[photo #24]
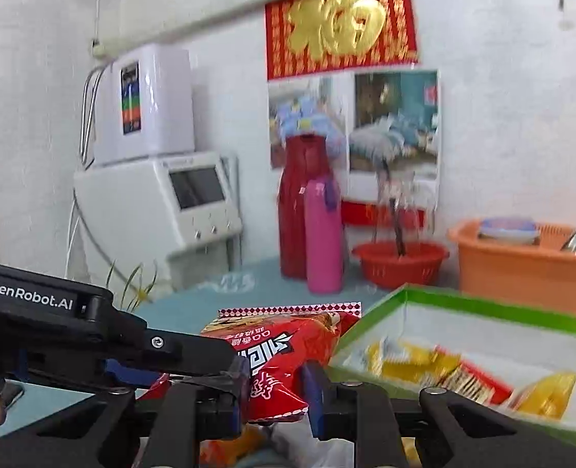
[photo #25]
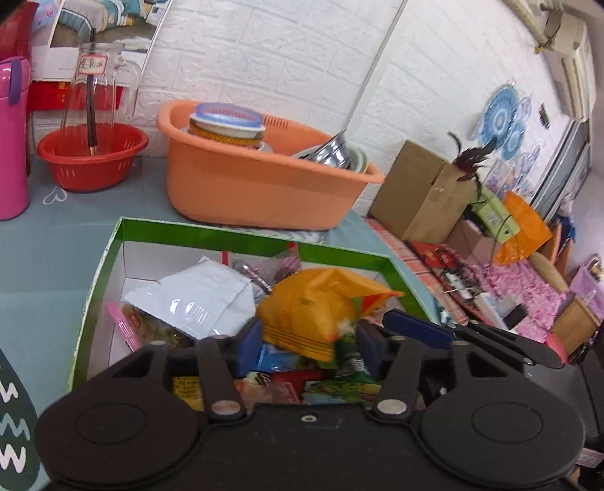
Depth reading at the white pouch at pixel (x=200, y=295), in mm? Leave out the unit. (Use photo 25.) 148
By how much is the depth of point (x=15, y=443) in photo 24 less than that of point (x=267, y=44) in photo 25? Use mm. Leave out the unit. 331
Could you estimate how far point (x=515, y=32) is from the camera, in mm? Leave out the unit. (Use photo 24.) 536
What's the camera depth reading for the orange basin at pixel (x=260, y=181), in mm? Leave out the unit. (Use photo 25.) 298
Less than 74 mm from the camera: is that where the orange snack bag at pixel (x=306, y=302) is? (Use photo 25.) No
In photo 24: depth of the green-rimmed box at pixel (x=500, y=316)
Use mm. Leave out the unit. 355
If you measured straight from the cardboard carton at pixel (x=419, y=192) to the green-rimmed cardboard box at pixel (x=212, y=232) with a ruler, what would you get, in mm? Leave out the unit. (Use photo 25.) 587
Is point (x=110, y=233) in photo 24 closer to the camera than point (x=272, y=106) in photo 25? No
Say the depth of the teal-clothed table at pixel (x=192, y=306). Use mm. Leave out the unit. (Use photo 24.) 598
